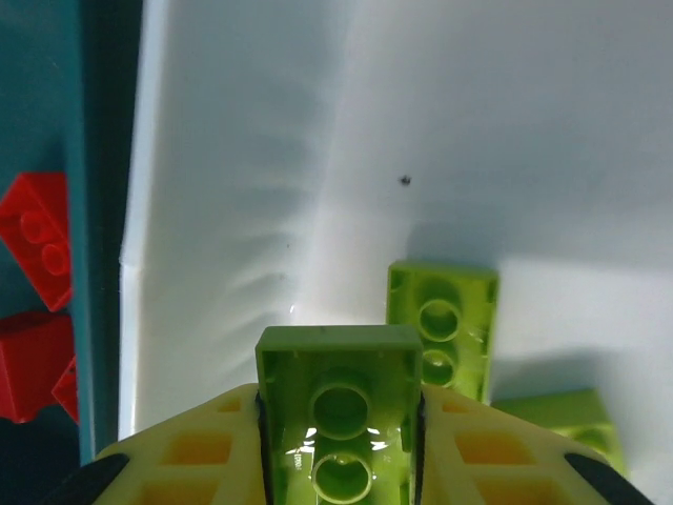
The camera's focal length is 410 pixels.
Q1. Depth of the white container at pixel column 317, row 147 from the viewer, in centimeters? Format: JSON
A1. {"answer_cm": 13.4}

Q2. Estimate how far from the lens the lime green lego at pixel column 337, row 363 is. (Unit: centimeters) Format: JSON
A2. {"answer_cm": 8.3}

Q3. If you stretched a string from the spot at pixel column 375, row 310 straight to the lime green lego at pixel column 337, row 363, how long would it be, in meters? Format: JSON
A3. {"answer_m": 0.061}

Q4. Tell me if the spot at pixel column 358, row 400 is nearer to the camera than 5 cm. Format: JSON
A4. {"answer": false}

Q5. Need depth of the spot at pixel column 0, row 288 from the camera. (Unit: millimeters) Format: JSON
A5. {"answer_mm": 215}

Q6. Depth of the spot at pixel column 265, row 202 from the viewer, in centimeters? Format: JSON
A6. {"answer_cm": 12.7}

